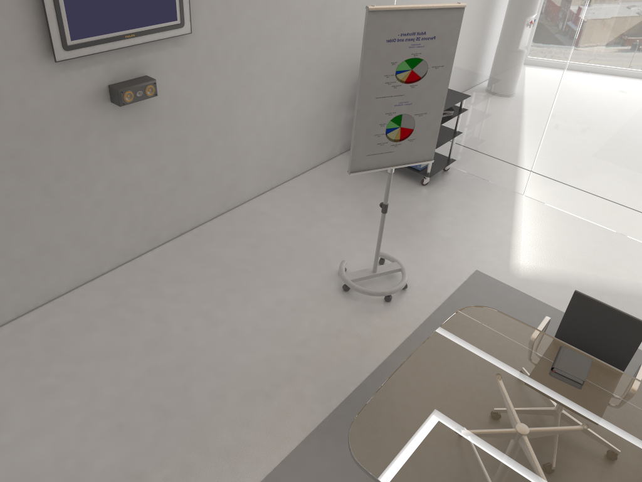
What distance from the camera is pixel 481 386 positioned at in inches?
106

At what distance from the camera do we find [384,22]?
318 cm

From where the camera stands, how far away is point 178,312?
13.1ft

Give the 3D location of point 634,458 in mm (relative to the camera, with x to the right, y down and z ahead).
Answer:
(1374, 951, 2435)

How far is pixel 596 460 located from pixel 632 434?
27 centimetres

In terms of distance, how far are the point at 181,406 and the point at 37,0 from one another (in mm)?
2458

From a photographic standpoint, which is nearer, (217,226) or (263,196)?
(217,226)

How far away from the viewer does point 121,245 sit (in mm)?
4306

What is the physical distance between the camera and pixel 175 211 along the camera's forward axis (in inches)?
181

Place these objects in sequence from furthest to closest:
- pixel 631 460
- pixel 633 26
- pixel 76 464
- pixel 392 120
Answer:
pixel 633 26, pixel 392 120, pixel 76 464, pixel 631 460

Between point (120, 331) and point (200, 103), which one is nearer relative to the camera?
point (120, 331)

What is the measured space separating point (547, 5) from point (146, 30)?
11.2 ft

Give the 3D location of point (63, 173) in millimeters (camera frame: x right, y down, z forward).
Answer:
(-1695, -444, 3661)

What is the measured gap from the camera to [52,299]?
401 centimetres

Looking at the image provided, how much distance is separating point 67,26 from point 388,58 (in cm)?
188

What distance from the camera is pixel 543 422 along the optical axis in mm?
2559

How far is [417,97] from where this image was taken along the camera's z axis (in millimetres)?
3578

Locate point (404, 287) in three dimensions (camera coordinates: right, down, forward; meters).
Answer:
(0.66, 0.37, 4.36)

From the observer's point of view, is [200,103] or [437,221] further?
[437,221]

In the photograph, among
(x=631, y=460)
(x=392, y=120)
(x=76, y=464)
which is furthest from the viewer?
(x=392, y=120)

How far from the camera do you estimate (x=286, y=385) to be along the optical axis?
3534mm

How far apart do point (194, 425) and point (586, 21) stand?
4.44 meters

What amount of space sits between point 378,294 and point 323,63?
2.41m
